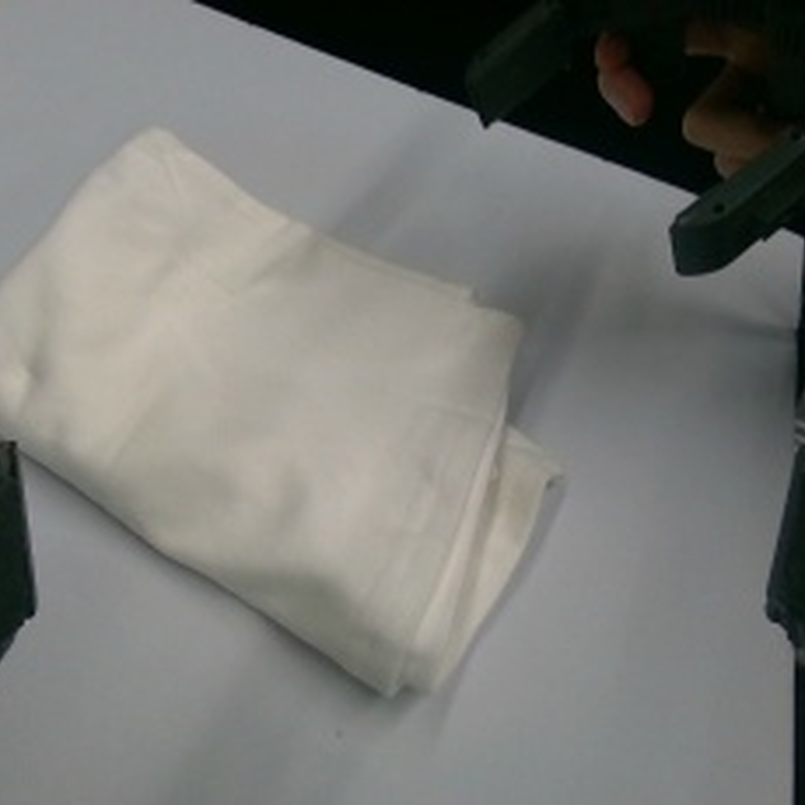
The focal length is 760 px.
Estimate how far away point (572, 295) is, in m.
0.37
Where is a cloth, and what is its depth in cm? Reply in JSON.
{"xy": [246, 376], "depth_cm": 26.3}
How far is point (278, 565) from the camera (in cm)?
22.3
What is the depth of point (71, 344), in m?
0.25
